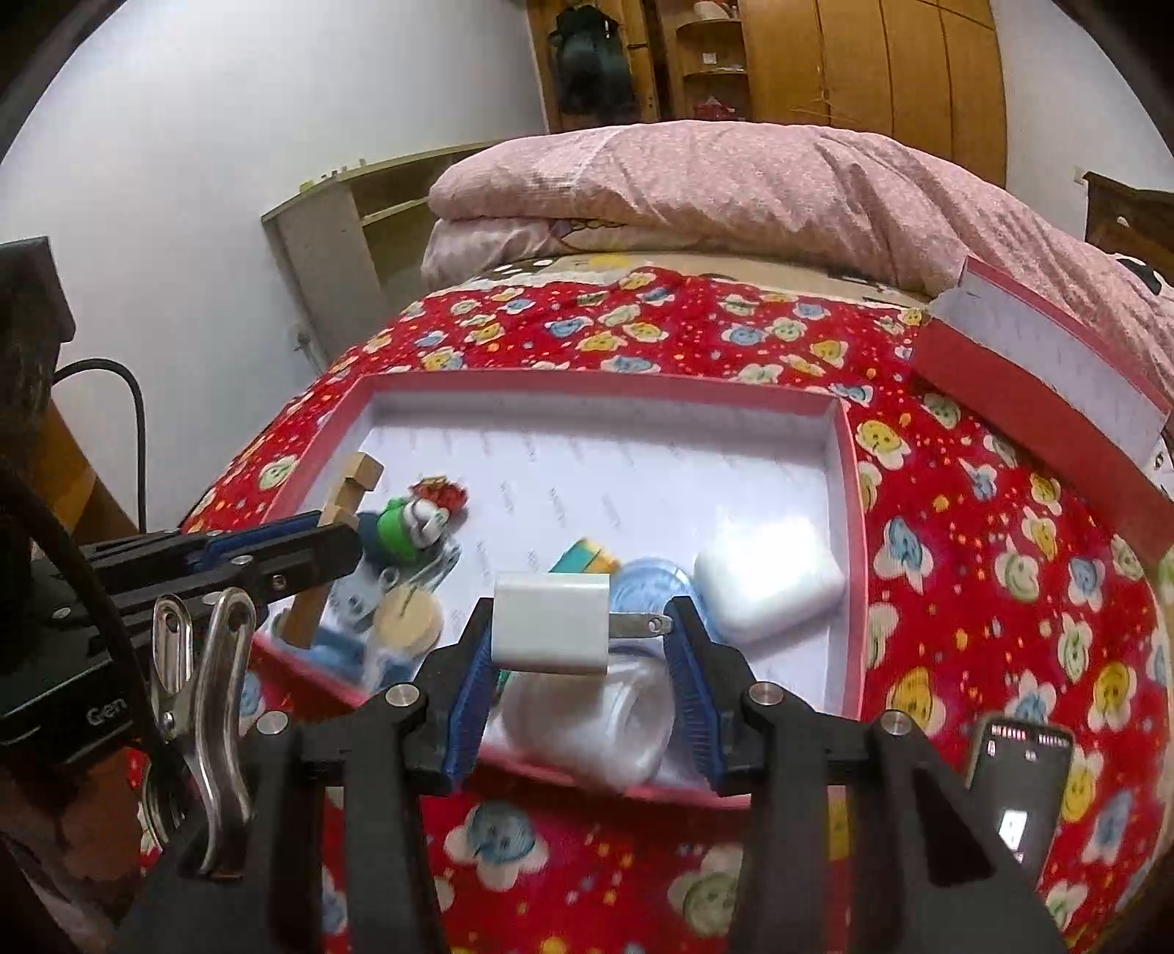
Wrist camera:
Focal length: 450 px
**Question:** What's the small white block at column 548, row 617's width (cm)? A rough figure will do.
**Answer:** 3 cm.

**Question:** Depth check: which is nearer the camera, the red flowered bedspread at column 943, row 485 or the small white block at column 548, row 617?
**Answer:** The small white block.

